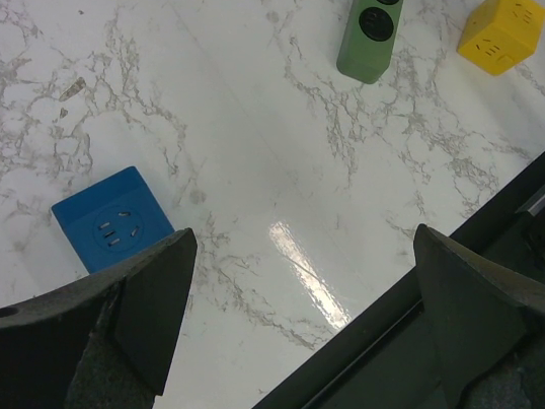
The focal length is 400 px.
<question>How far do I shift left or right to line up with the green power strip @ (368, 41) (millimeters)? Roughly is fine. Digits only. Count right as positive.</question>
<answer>61</answer>
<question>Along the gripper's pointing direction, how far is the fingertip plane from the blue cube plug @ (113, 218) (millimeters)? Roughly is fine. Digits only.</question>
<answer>71</answer>
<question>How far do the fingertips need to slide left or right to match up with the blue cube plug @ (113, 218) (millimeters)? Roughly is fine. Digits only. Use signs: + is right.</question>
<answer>-127</answer>
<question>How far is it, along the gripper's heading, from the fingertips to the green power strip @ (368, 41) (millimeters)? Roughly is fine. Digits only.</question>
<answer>273</answer>
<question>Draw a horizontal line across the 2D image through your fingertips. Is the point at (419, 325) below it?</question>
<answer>yes</answer>
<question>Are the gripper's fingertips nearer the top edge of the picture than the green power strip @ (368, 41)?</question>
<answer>no</answer>
